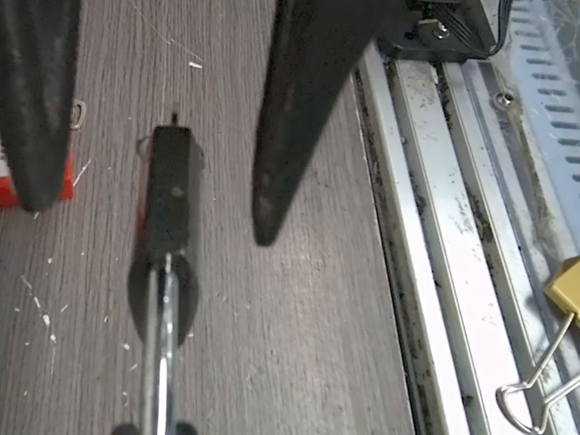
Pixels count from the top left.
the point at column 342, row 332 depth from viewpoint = 26.4 centimeters
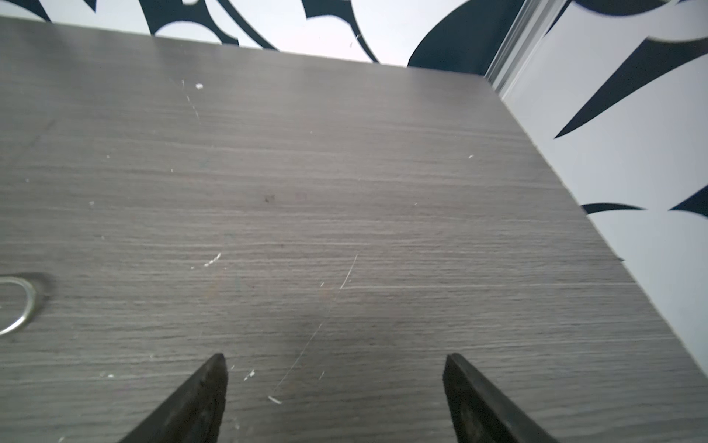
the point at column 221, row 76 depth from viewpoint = 30.1 centimeters
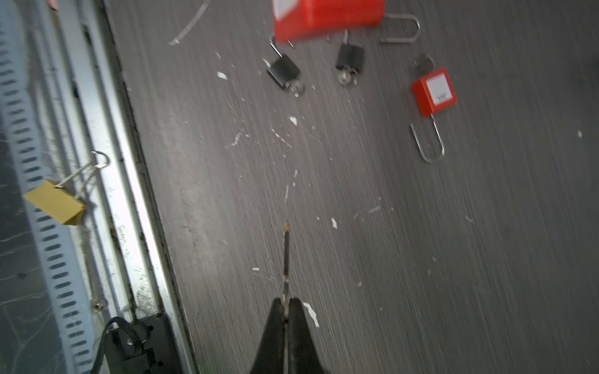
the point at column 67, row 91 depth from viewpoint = 25.3 centimeters
